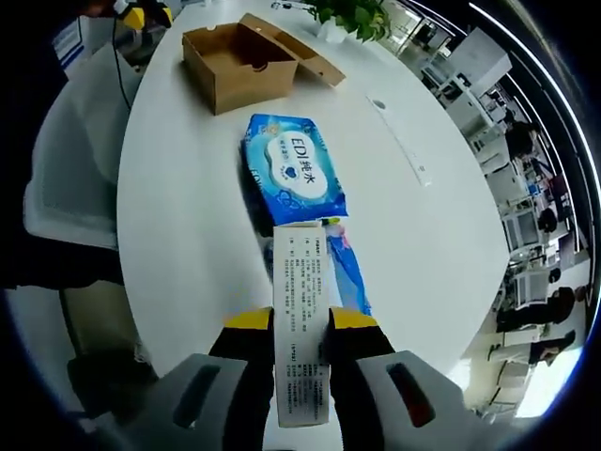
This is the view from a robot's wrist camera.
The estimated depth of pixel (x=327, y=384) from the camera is 2.9 inches.
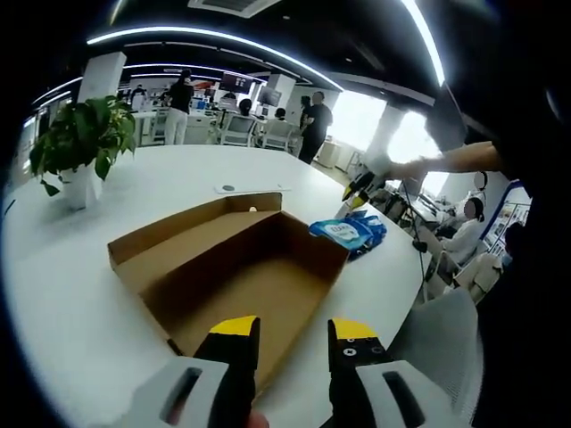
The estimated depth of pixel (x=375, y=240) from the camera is 21.7 inches.
